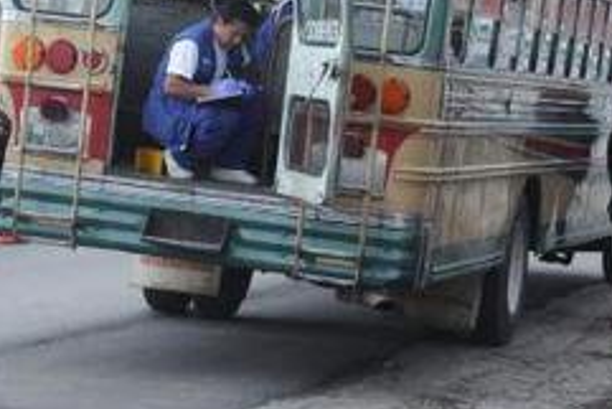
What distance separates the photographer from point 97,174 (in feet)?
36.7

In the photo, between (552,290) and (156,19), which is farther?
(552,290)

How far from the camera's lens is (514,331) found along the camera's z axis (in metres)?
14.1

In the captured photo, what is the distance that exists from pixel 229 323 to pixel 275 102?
2545 millimetres

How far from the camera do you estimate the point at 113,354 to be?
39.6 feet

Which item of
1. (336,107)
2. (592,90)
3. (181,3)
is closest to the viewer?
(336,107)

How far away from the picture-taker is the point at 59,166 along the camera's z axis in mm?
11254

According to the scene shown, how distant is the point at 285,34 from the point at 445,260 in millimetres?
1706

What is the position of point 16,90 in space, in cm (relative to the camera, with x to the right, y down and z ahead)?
(-171, -67, 1139)

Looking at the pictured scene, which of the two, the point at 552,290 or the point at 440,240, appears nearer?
the point at 440,240

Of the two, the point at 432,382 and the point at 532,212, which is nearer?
the point at 432,382

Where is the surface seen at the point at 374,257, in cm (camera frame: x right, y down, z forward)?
(38, 30, 1077)

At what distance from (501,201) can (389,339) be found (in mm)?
1304

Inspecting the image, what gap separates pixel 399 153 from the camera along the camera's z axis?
10831 millimetres

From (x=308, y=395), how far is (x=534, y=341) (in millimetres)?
3314

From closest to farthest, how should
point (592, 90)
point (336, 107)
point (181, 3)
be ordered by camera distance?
point (336, 107) < point (181, 3) < point (592, 90)

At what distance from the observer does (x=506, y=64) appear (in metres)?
12.7

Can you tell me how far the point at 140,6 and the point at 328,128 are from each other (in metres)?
2.20

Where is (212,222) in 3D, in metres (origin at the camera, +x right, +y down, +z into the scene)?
(-0.53, 0.10, 10.97)

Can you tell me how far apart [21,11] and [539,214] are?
15.5ft

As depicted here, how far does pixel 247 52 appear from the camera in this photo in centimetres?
1158

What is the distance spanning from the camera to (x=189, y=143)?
1123 centimetres

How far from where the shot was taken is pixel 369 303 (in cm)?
1392
